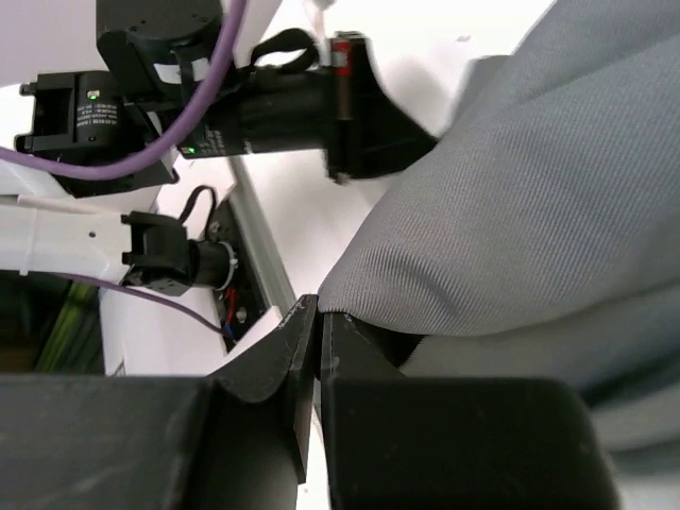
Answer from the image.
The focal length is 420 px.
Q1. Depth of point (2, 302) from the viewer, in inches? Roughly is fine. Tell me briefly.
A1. 89 inches from the camera.

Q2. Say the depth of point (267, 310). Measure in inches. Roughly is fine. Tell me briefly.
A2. Close to 20 inches.

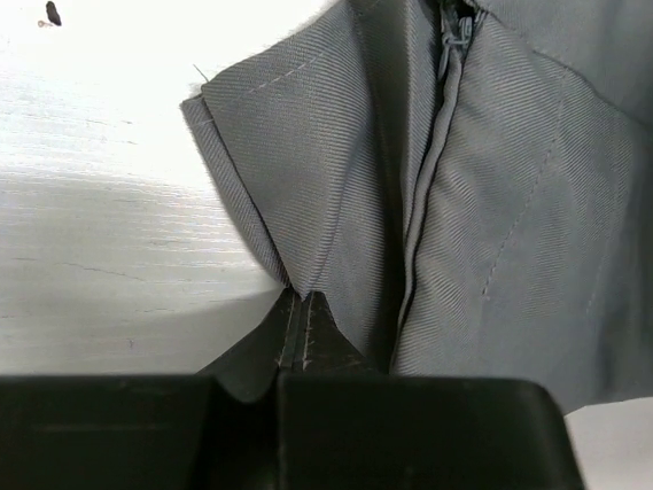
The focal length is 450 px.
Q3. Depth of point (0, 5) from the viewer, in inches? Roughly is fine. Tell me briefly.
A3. 4 inches from the camera.

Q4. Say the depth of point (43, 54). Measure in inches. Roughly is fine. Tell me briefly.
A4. Close to 4 inches.

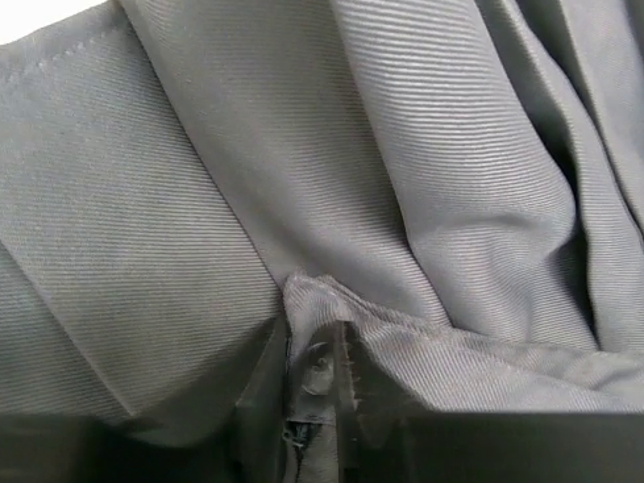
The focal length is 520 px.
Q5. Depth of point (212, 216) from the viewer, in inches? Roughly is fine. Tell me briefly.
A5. 5 inches from the camera.

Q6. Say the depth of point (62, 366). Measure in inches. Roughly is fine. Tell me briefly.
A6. Close to 5 inches.

